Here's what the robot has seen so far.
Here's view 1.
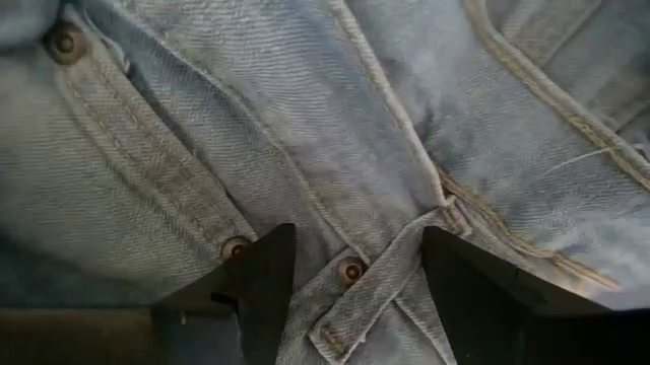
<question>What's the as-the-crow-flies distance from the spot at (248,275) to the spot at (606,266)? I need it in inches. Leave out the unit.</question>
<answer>4.9</answer>
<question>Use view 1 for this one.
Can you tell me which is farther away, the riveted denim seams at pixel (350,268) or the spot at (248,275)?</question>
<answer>riveted denim seams at pixel (350,268)</answer>
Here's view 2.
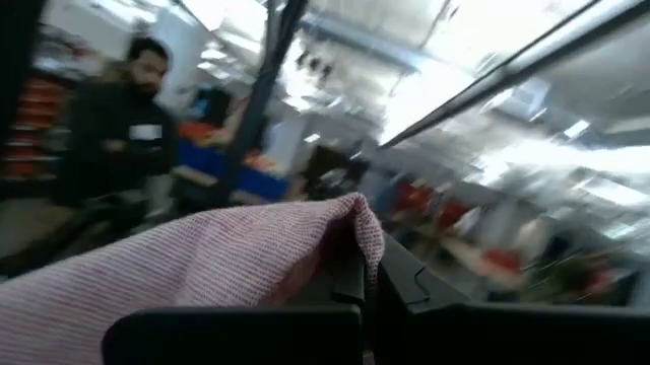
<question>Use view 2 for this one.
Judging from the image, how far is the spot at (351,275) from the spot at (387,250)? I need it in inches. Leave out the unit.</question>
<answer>0.7</answer>
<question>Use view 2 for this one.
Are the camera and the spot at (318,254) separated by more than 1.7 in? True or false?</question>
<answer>True</answer>
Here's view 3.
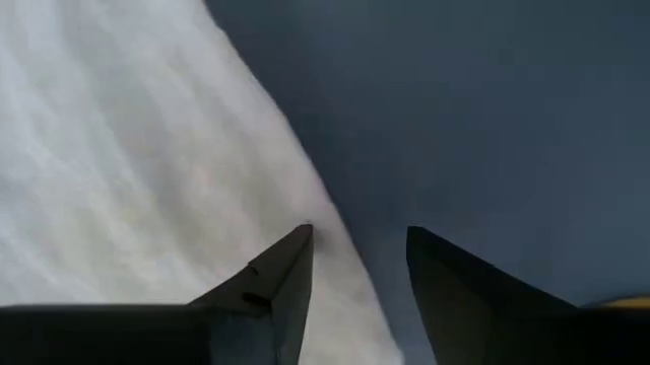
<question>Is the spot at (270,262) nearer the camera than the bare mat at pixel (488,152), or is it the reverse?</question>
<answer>spot at (270,262)</answer>
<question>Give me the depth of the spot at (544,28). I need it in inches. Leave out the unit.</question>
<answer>3.8</answer>
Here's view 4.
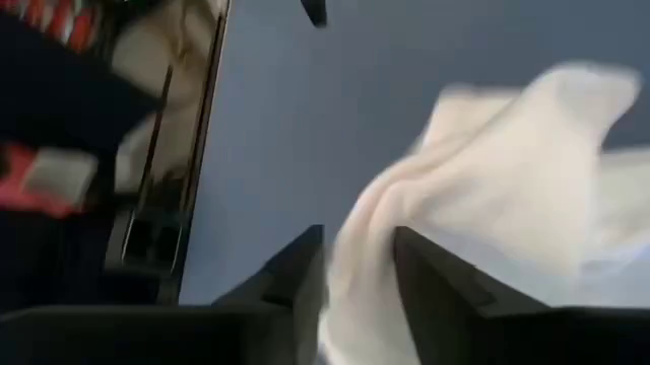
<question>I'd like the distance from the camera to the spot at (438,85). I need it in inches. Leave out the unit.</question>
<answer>9.0</answer>
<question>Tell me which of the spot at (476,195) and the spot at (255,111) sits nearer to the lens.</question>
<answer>spot at (476,195)</answer>
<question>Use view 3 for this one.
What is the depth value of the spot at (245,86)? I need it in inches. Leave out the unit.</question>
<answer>3.8</answer>
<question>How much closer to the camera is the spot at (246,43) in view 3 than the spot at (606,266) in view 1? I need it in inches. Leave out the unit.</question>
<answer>0.8</answer>
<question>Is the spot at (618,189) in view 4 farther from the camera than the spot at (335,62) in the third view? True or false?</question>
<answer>True</answer>
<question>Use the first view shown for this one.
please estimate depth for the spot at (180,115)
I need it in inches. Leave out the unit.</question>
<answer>3.9</answer>
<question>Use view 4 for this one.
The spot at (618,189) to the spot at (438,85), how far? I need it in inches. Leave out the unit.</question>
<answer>4.9</answer>
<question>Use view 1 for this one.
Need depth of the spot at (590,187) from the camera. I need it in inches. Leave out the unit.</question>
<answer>4.4</answer>
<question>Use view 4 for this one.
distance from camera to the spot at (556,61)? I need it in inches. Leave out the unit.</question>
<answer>7.7</answer>
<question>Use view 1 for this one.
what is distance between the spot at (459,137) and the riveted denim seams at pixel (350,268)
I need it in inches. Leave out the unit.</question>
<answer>2.3</answer>
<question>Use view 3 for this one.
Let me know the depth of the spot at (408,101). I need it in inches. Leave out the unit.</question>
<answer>4.0</answer>
